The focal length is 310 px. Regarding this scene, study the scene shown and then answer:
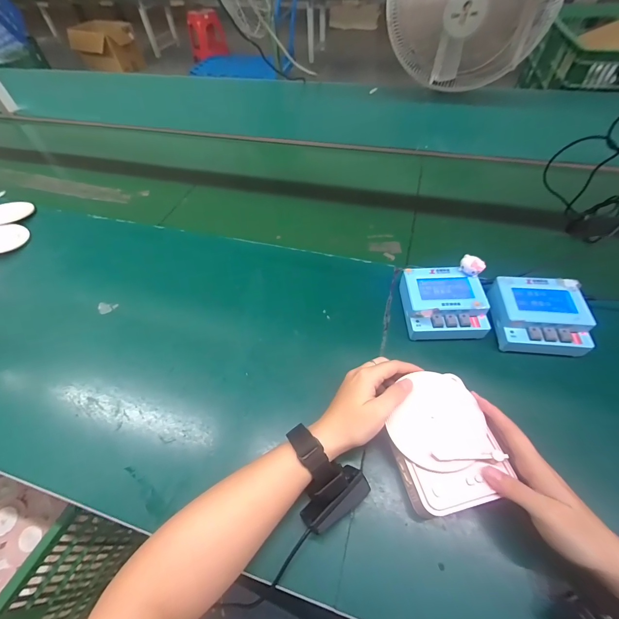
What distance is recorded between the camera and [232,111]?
1.43m

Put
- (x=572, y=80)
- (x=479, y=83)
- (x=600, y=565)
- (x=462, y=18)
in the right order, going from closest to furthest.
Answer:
(x=600, y=565), (x=462, y=18), (x=479, y=83), (x=572, y=80)

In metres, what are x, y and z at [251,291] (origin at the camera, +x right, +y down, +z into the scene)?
(-0.098, -0.030, 0.532)

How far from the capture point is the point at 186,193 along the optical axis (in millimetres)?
728

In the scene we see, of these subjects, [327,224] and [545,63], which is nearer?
[327,224]

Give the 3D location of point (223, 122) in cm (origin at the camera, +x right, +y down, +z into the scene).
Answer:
(-40.4, -87.5, 146.4)

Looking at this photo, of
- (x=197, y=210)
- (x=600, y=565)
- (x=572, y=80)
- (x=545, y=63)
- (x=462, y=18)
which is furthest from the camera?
(x=545, y=63)

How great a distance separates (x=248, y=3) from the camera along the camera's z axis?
4.177 feet

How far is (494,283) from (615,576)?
32.0 centimetres

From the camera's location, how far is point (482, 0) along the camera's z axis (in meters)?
0.74

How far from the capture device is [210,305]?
1.786 ft

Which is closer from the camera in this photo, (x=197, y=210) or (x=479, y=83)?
(x=197, y=210)

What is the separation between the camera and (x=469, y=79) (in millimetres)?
906

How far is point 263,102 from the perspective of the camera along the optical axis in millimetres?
1338

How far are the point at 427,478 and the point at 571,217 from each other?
1.741 ft

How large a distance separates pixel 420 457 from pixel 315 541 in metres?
0.14

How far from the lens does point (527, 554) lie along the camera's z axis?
301 millimetres

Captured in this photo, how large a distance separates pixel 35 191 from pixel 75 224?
0.22 meters

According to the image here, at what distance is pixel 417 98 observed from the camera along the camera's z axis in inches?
40.09

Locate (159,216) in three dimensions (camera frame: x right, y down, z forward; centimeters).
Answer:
(-31.9, -19.6, 66.3)

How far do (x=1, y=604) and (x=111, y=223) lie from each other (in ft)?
2.36

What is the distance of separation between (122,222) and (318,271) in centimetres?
43.0

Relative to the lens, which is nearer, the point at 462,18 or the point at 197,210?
the point at 197,210
